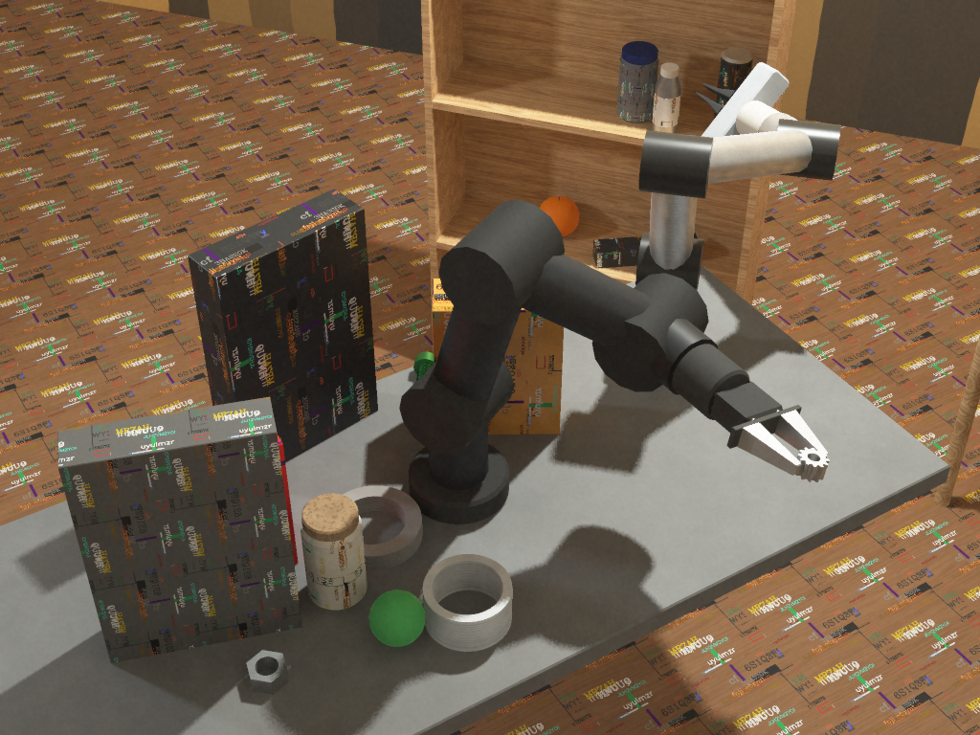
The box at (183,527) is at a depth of 1.42 m.
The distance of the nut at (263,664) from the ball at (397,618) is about 0.15 m.
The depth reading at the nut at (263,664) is 1.50 m.
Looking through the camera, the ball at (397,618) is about 1.49 m away.
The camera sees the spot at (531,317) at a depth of 1.67 m.
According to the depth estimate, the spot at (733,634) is 2.42 m from the camera.
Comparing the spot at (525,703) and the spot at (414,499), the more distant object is the spot at (525,703).
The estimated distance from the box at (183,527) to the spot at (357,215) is 0.42 m.
